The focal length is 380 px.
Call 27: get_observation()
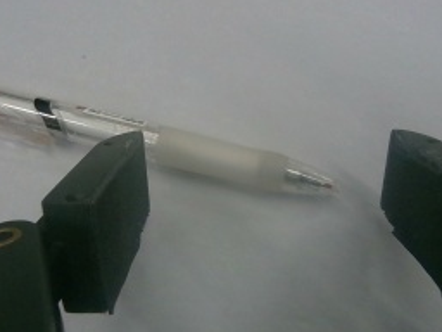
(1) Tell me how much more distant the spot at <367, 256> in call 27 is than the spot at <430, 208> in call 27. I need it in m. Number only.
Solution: 0.03
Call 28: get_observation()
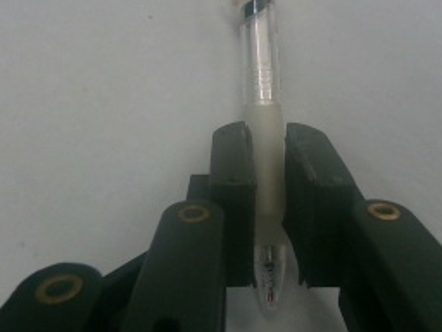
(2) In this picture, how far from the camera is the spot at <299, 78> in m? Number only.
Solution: 0.12
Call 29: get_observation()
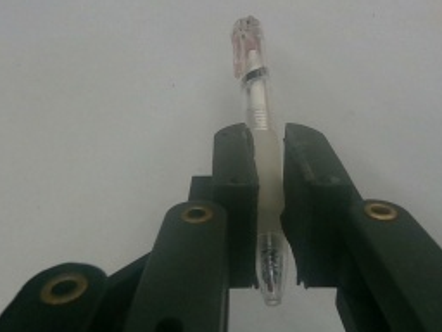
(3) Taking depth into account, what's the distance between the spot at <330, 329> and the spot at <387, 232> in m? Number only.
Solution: 0.09
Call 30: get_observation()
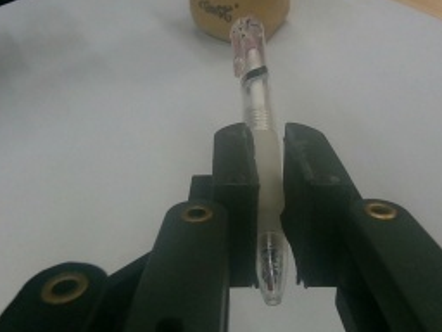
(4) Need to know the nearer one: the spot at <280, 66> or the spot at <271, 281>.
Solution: spot at <271, 281>
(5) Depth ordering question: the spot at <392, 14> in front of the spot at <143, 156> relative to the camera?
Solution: No.
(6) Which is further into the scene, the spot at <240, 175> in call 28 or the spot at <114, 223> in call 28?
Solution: spot at <114, 223> in call 28
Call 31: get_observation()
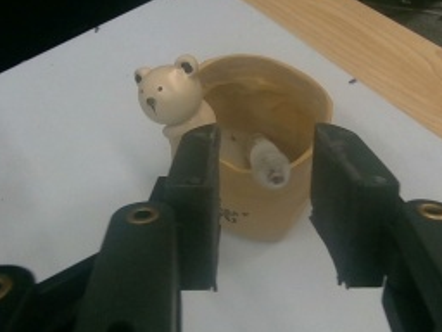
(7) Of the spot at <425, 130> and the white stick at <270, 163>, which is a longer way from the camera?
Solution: spot at <425, 130>
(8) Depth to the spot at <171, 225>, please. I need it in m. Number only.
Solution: 0.07
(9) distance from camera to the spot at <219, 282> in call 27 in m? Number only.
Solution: 0.11
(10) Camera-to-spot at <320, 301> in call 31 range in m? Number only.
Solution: 0.20
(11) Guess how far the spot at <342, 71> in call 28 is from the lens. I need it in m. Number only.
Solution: 0.12
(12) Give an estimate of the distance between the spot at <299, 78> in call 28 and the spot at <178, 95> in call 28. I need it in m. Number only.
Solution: 0.04
